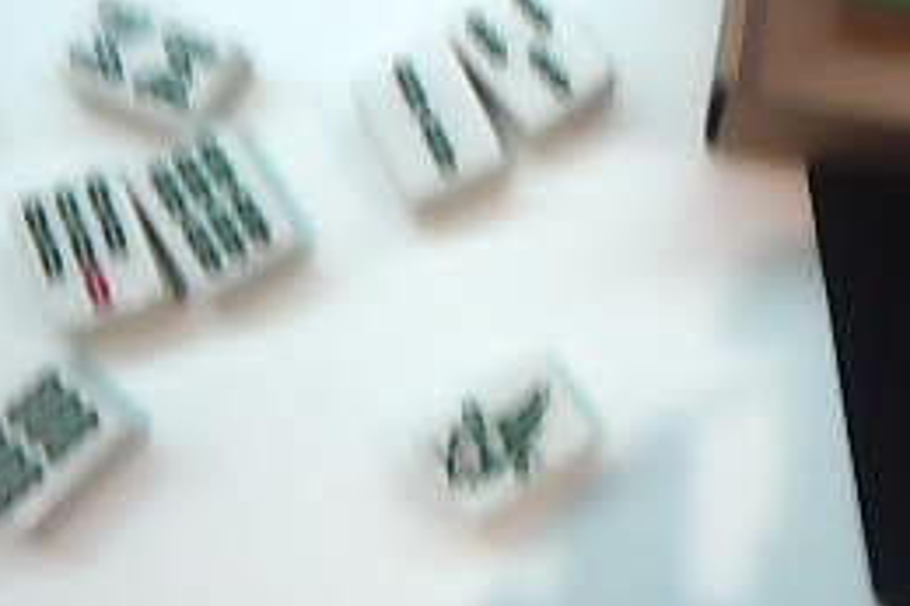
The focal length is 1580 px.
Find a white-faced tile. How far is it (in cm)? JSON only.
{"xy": [435, 141], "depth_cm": 46.4}
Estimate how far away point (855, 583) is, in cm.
45.6
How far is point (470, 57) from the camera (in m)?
0.472
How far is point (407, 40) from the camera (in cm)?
49.7
